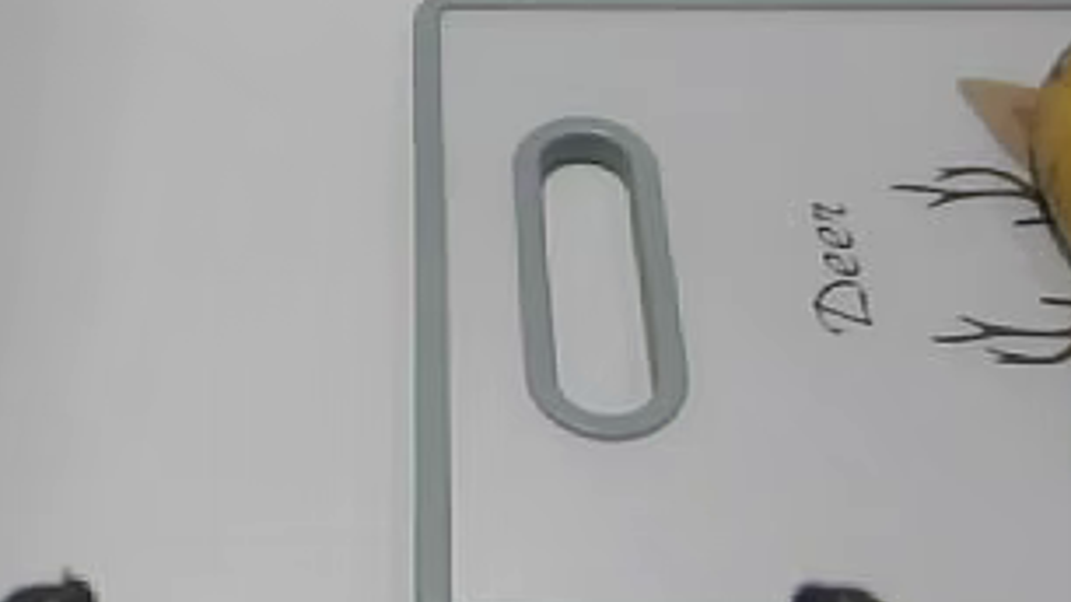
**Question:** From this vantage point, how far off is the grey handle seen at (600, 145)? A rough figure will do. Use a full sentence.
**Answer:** From the viewpoint of this photo, the grey handle seen at (600, 145) is 0.49 meters away.

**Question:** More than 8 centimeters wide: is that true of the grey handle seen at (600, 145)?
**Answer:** Nope.

